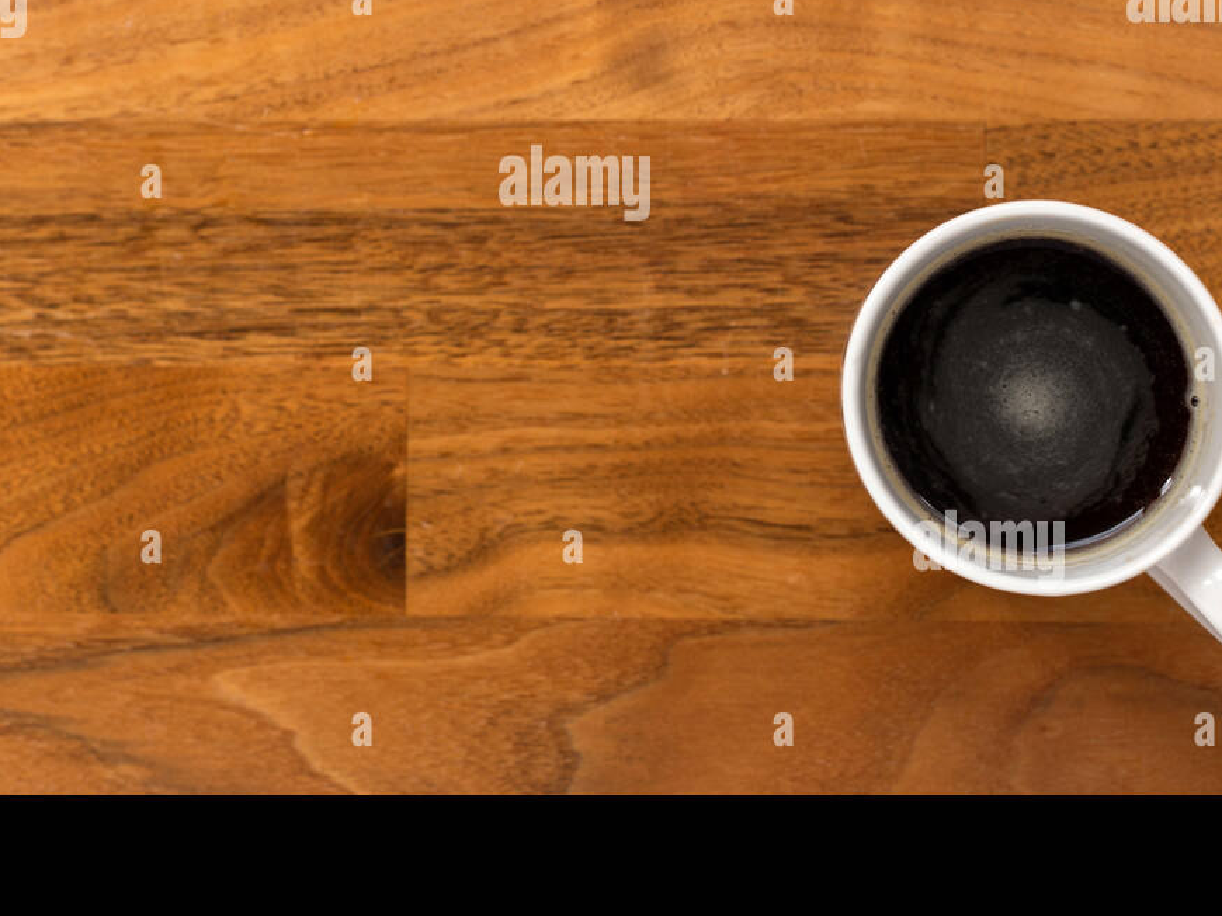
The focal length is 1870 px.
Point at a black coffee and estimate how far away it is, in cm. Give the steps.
Position in the image: (1033, 389)
Edges: (887, 342), (1187, 440)
Apparent size = sqrt((1187 - 887)**2 + (440 - 342)**2) = 316 px
Actual size ~ 7.3 cm
Distance = focal length * actual size / apparent size = 1870 * 7.3 / 316 = 43.2 cm
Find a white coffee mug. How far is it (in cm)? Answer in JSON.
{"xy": [1148, 531], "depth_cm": 42.3}
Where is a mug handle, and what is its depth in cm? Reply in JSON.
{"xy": [1219, 596], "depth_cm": 39.8}
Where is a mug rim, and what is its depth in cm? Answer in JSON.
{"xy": [871, 337], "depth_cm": 40.9}
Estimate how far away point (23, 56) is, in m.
0.463
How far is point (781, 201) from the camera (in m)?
0.457
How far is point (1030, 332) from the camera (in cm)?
43.3
